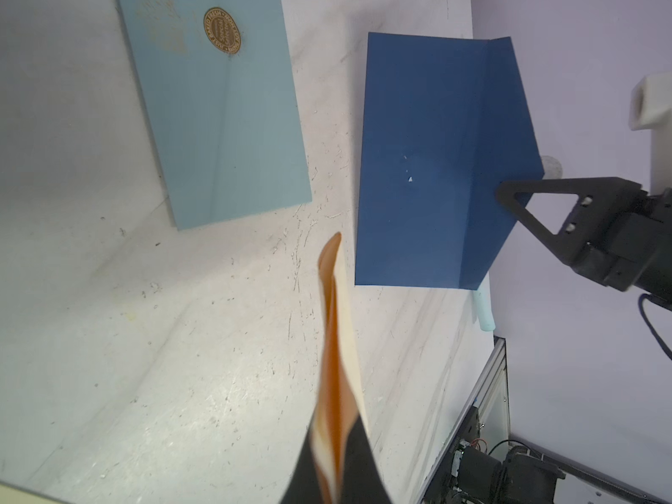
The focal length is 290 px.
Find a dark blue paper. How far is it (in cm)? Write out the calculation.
Location: (448, 134)
Edges: (362, 158), (541, 166)
Apparent span = √((541 − 362)² + (166 − 158)²) = 179 px
Actual span ≈ 15.7 cm
Distance = focal length × actual span / apparent span = 290 × 15.7 / 179 = 25.4 cm
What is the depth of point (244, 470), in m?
0.210
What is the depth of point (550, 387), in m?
0.674
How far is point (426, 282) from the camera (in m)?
0.303
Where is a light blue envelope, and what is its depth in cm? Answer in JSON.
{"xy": [219, 99], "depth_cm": 18.8}
